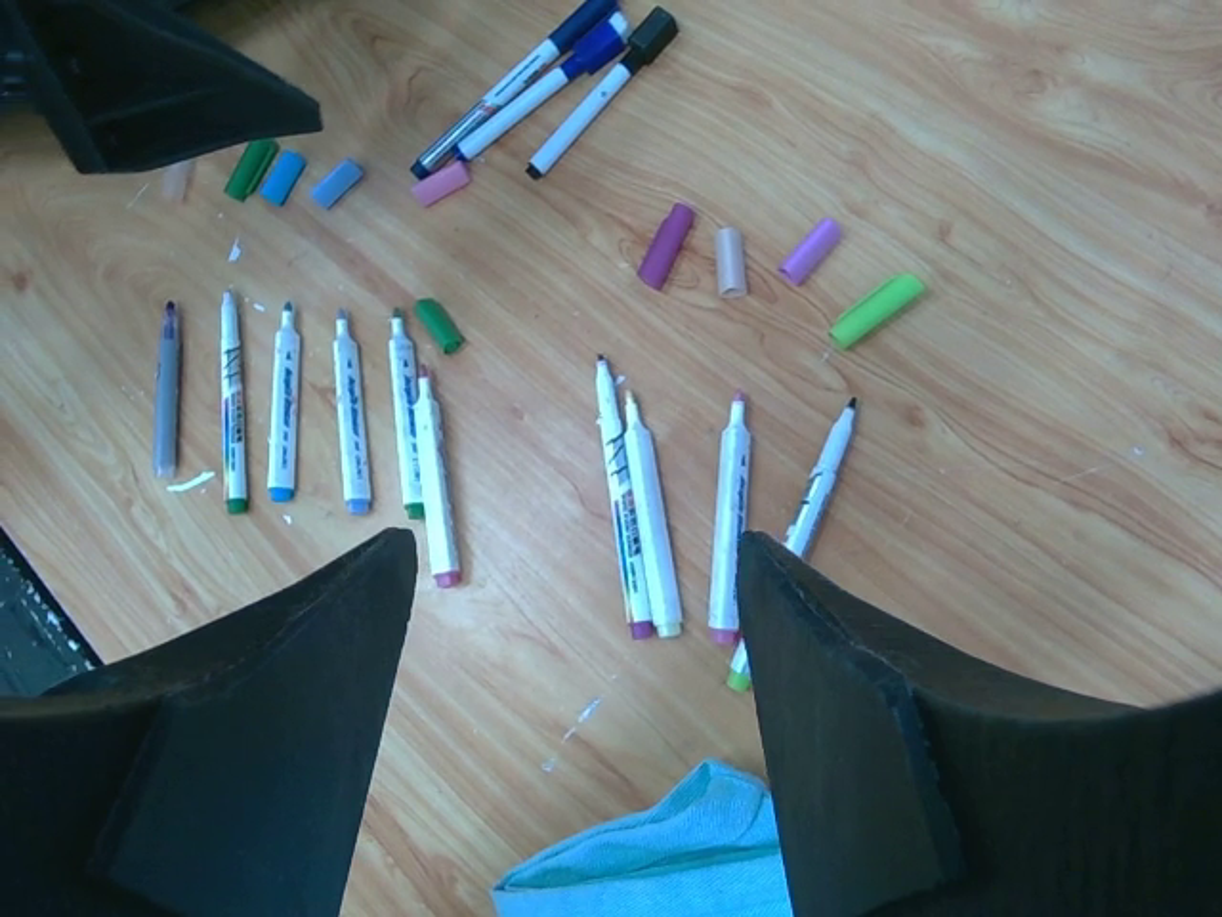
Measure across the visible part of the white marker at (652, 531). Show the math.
Actual span ~ 11.2 cm
Endpoints: (630, 392), (670, 637)
Span in pixels = sqrt((670 - 630)**2 + (637 - 392)**2) = 248 px
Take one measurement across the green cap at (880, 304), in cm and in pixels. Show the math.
Actual span ~ 4.3 cm
Endpoints: (832, 340), (916, 279)
Span in pixels = sqrt((916 - 832)**2 + (340 - 279)**2) = 104 px
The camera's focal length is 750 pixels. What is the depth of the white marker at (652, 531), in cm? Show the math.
Depth = focal length * actual span / span in pixels = 750 * 11.2 / 248 = 33.9 cm
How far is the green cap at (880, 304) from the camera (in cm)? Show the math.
Depth = focal length * actual span / span in pixels = 750 * 4.3 / 104 = 31.0 cm
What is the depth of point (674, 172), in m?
0.365
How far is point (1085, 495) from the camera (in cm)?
29.4
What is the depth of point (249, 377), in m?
0.419
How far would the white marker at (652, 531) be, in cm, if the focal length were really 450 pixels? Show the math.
Depth = focal length * actual span / span in pixels = 450 * 11.2 / 248 = 20.3 cm
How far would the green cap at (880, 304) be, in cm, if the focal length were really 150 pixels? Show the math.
Depth = focal length * actual span / span in pixels = 150 * 4.3 / 104 = 6.2 cm
